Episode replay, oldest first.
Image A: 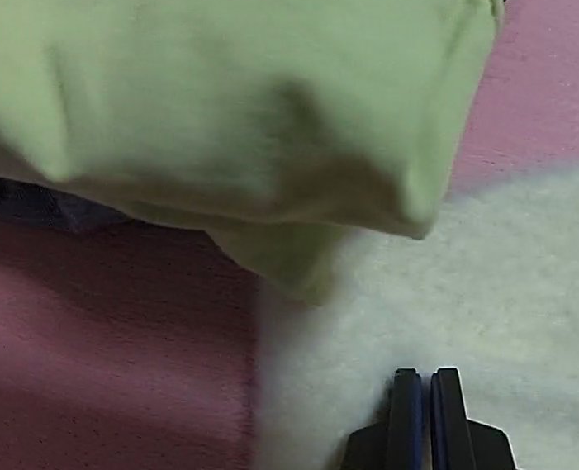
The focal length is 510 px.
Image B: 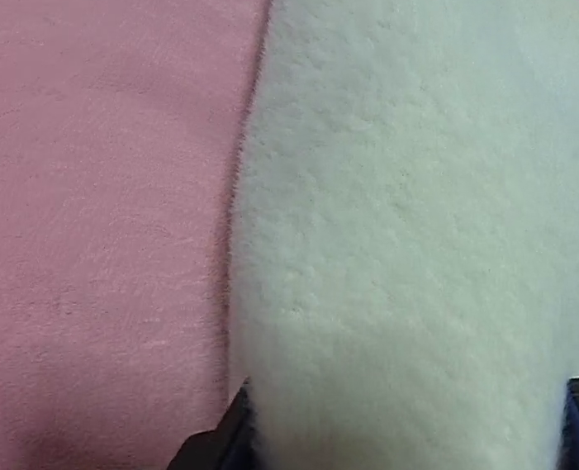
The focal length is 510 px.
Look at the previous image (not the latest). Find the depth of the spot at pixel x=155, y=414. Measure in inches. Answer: 4.5 inches
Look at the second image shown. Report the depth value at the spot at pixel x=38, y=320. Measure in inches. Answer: 5.2 inches
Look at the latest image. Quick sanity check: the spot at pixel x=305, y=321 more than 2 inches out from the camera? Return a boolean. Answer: True
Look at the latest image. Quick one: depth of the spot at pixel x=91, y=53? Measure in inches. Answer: 6.4 inches
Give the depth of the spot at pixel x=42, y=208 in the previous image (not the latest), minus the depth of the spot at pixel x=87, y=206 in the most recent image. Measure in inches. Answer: -0.8 inches
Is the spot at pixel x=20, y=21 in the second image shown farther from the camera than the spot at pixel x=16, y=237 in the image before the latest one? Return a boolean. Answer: True
